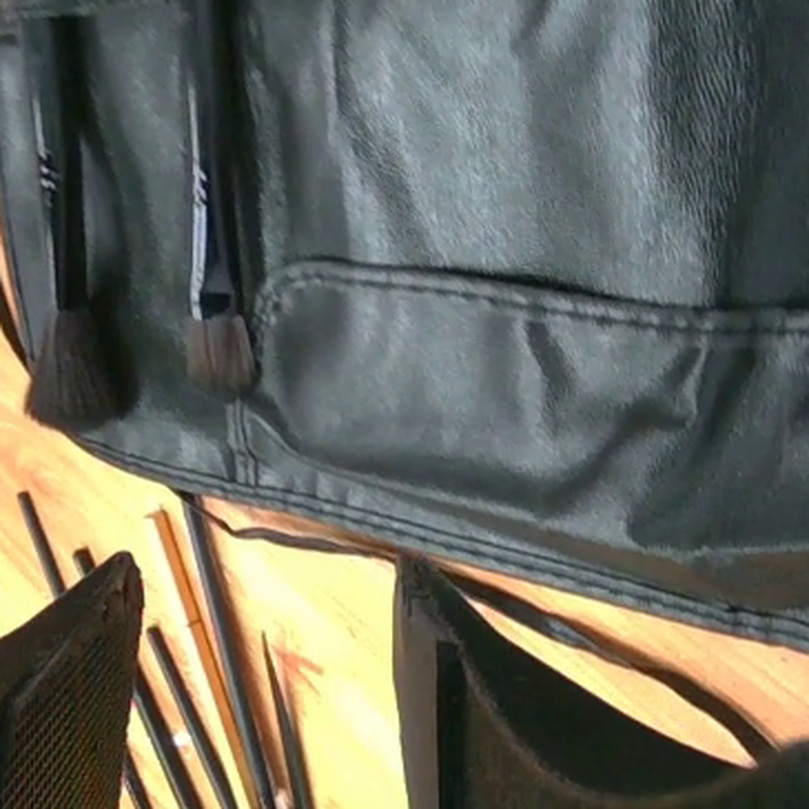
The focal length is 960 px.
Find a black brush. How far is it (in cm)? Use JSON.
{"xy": [72, 402], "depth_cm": 29.0}
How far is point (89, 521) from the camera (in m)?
0.359
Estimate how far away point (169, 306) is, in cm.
27.9
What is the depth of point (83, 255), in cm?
29.3
